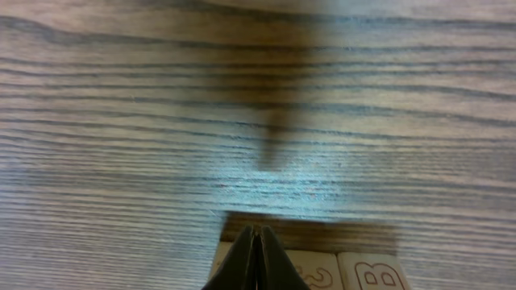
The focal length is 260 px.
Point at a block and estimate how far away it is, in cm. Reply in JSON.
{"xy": [372, 271], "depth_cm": 12.1}
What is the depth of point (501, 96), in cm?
9.2
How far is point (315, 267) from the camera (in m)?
0.124
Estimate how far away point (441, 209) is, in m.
0.115
